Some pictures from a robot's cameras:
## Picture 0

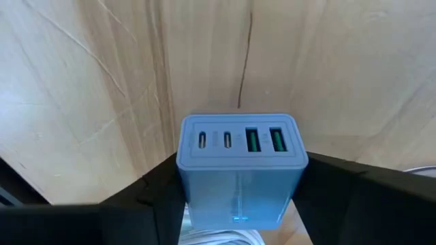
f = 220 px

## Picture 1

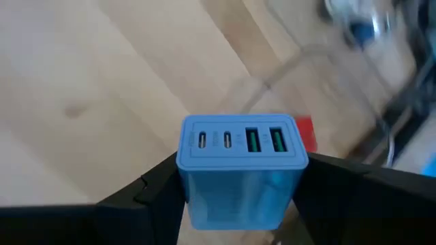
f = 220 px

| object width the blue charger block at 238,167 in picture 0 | 42 millimeters |
